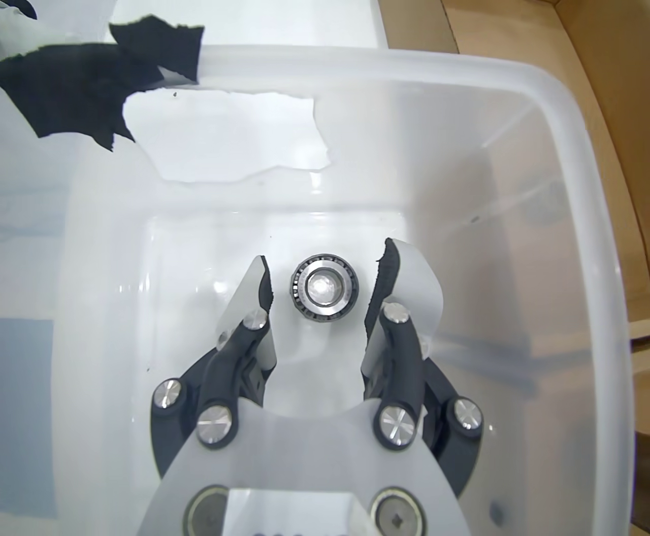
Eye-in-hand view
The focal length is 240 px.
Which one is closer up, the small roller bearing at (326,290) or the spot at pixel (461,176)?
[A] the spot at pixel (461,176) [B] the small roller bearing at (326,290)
A
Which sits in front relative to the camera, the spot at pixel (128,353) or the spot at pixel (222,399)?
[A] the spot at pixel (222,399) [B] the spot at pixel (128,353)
A
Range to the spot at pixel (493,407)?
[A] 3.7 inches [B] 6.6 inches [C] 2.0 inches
A
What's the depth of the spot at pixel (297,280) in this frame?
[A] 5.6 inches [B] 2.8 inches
A
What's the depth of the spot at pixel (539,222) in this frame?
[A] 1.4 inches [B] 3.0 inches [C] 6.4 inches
B
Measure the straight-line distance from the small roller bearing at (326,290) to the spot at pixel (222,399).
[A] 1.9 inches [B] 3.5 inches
B
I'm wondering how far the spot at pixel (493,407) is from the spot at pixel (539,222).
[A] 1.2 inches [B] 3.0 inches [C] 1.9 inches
B
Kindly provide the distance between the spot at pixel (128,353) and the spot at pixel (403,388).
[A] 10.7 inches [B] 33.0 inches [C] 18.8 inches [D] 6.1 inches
D
